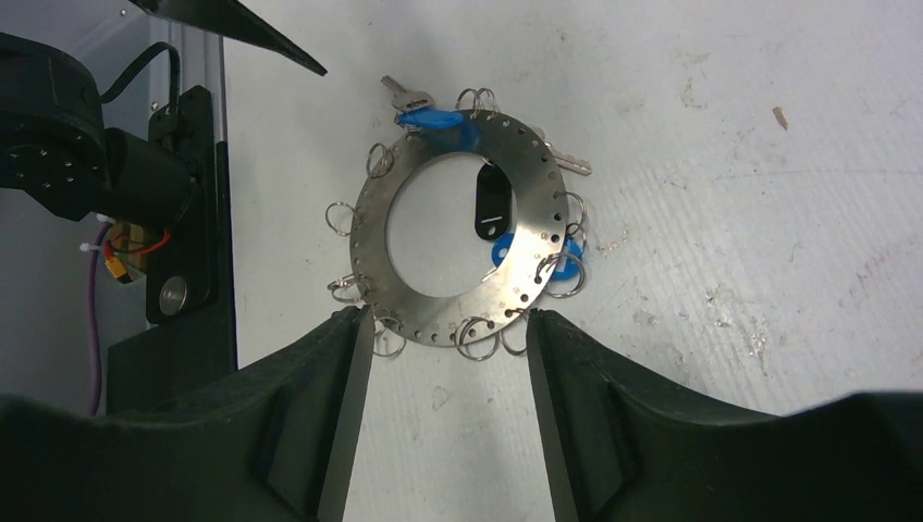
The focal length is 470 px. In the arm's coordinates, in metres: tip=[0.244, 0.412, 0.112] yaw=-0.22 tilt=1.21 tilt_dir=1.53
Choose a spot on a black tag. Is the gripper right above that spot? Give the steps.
Black tag: at (492, 202)
Spot straight below the gripper: (535, 350)
Offset right in the image: about -0.020 m
Offset up in the image: about 0.083 m
Image right, in the arm's axes = (cos(yaw), sin(yaw)) = (cos(-0.22), sin(-0.22)) = (0.976, -0.218)
Image up, in the arm's axes = (-sin(yaw), cos(yaw)) = (0.218, 0.976)
Move = offset right * image right + offset up * image up = -0.020 * (0.976, -0.218) + 0.083 * (0.218, 0.976) = (-0.001, 0.085) m
Goal = tip + move = (0.244, 0.412) + (-0.001, 0.085) = (0.243, 0.497) m
Length of the move = sqrt((-0.001)^2 + 0.085^2) = 0.085 m
Lined up (within 0.02 m)? 0.085 >= 0.02, so no
